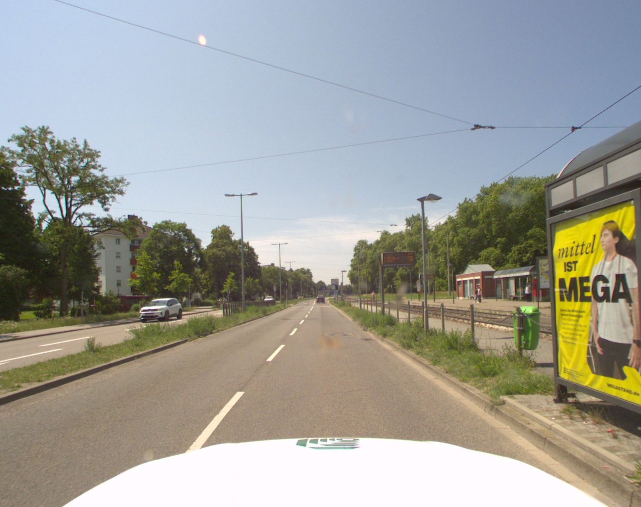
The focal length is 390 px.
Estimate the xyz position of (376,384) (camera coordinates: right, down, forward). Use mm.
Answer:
(979, 2234, 6489)

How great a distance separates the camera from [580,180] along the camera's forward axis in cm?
397

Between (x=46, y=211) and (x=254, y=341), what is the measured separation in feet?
96.8

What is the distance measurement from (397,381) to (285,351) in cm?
470

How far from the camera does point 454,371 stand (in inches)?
252

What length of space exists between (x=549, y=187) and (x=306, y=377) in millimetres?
4892

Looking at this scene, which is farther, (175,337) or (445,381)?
(175,337)

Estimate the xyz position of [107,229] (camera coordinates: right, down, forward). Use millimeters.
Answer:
(-19414, -1991, 35796)

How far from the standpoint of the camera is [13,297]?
25.9 metres

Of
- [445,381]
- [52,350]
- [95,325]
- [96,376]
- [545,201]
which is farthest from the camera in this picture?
[95,325]

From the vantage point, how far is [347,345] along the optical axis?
39.3ft

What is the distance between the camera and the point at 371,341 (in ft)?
42.8

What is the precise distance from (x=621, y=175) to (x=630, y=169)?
0.33 feet

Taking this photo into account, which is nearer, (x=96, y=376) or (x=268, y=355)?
(x=96, y=376)

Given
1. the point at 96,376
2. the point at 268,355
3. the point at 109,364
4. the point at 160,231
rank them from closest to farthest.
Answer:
1. the point at 96,376
2. the point at 109,364
3. the point at 268,355
4. the point at 160,231

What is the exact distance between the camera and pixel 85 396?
19.6 feet

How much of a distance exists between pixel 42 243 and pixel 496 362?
132ft

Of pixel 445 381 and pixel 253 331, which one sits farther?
pixel 253 331

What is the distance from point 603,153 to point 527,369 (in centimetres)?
351

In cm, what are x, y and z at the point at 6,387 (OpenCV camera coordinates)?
(-516, 219, 623)

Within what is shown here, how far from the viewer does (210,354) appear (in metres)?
10.3

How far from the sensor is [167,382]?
22.1ft

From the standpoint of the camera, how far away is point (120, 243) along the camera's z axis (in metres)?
75.3
